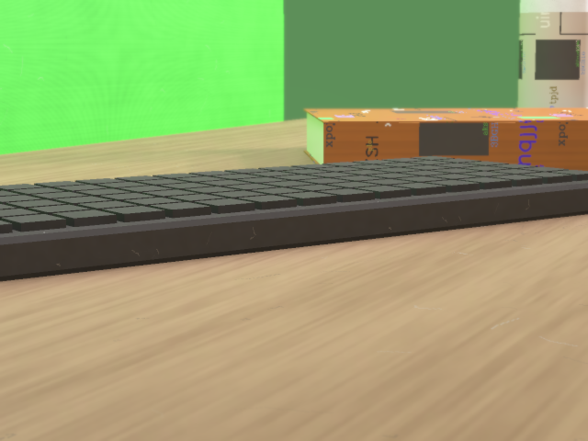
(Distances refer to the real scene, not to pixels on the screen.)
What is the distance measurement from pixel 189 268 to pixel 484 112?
46.5 cm

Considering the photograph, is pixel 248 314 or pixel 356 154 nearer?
pixel 248 314

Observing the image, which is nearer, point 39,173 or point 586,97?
point 39,173

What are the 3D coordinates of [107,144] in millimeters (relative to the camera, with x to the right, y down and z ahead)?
(-140, -57, 982)

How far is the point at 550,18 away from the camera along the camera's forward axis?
939 millimetres

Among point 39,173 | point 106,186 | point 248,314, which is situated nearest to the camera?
point 248,314

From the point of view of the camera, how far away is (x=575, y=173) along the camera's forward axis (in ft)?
1.915

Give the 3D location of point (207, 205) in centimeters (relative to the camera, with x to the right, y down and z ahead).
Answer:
(-3.1, -0.5, 47.1)

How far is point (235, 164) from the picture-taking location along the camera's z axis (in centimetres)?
81.4

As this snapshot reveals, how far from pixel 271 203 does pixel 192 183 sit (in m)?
0.072

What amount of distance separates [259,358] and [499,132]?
1.585 feet

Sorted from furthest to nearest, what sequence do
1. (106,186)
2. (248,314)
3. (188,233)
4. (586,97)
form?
(586,97) > (106,186) > (188,233) > (248,314)

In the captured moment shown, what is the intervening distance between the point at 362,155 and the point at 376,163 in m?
0.128

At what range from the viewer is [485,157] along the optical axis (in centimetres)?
76.8

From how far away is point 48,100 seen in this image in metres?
1.045

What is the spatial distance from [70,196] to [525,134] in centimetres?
35.4

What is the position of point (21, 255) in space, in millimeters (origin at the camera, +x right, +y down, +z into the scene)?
(-86, 11, 412)

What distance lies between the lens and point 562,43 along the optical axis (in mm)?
939

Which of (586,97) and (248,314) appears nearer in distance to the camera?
(248,314)

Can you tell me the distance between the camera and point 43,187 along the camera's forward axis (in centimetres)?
52.5

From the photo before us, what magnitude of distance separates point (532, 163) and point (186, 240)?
1.216ft

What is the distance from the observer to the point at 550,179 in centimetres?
56.8

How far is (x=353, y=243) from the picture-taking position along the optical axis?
48.8 cm
